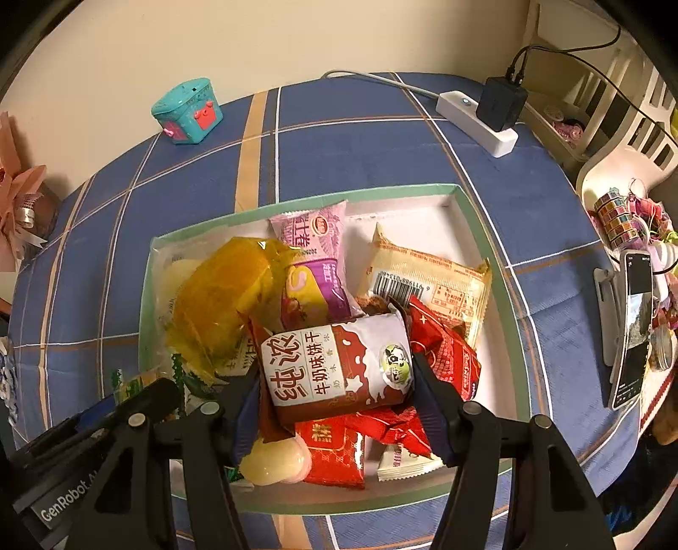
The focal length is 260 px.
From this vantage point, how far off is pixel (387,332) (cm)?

10.7 centimeters

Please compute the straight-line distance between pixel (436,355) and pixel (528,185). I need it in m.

0.254 meters

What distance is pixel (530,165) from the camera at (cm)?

24.0 centimeters

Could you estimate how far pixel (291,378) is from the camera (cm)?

9.9 centimeters

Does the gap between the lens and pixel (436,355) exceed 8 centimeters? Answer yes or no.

Yes

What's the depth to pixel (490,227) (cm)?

21.2 centimeters

